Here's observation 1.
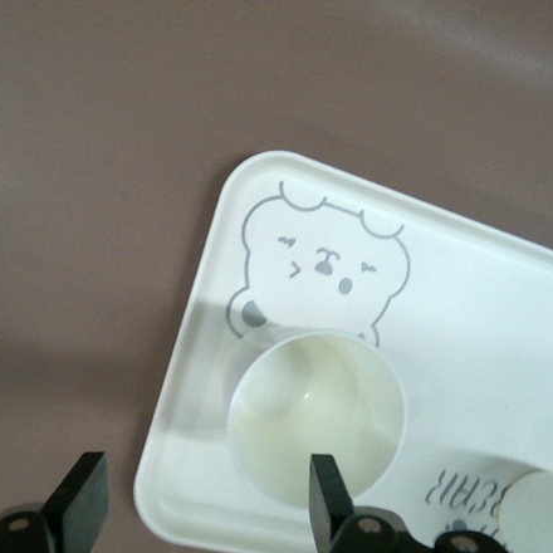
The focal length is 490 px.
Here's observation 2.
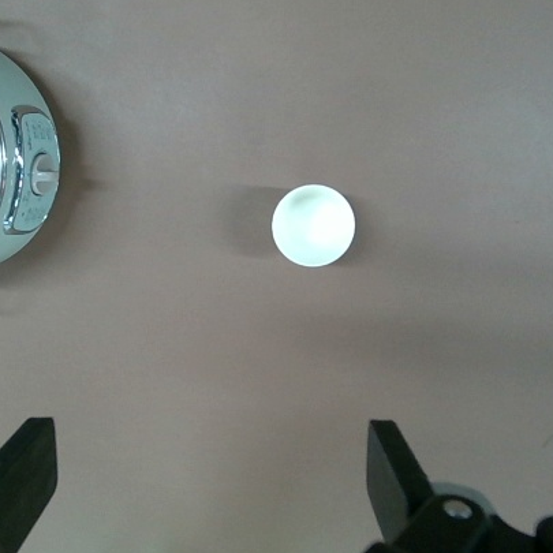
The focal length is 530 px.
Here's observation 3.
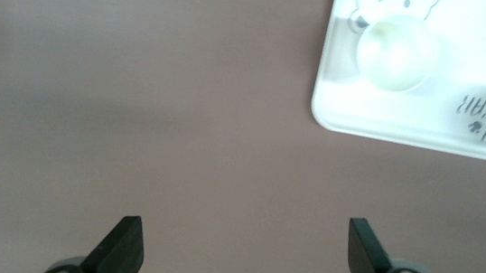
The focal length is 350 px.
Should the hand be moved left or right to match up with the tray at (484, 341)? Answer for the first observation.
right
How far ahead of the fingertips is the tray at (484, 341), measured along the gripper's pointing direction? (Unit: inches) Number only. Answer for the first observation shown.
5.3
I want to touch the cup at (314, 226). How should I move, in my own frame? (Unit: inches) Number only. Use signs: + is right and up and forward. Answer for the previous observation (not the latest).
[3.0, 2.1, 13.4]
